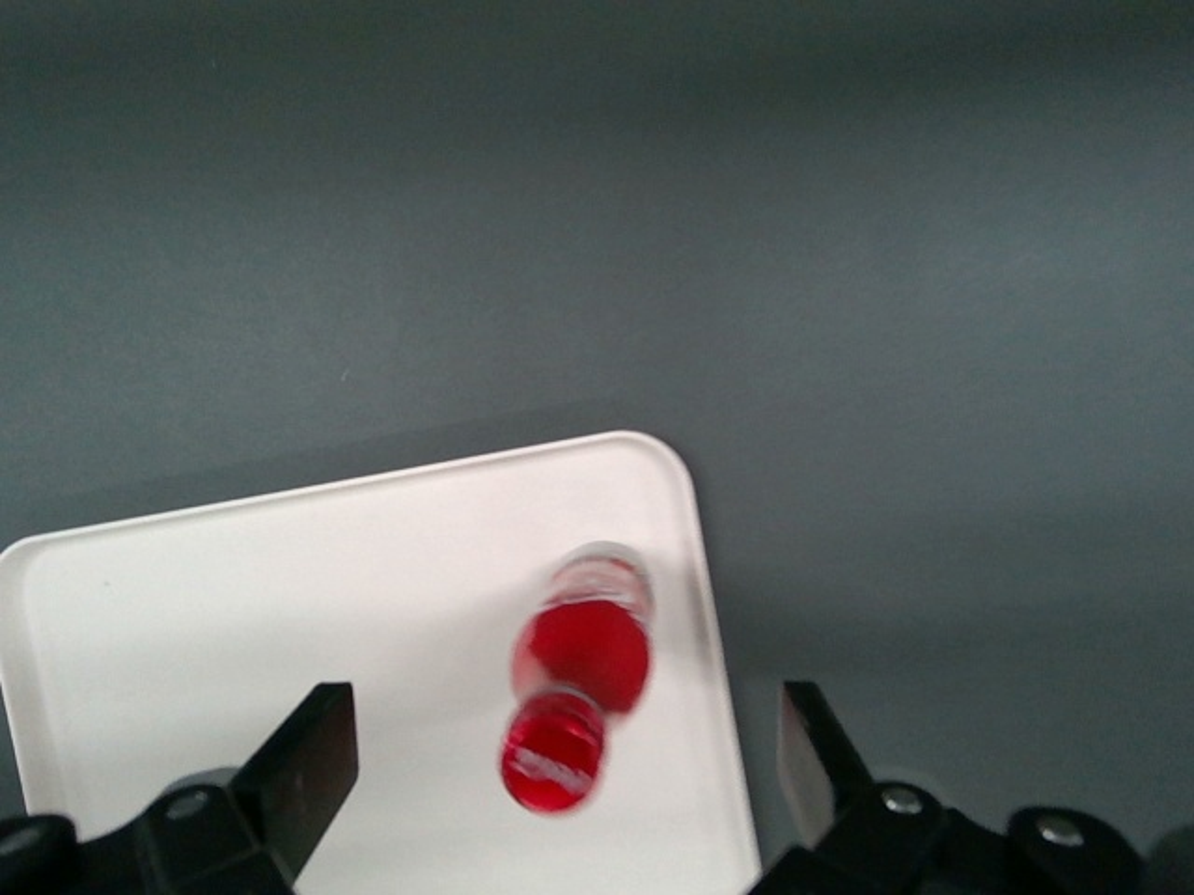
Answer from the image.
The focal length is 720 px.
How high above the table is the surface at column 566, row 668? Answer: The surface at column 566, row 668 is 13.3 centimetres above the table.
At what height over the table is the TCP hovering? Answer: The tool tip's height over the table is 20.7 centimetres.
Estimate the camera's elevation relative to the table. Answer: The lens's height over the table is 35.8 centimetres.
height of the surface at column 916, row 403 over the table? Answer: The surface at column 916, row 403 is 0.0 centimetres above the table.
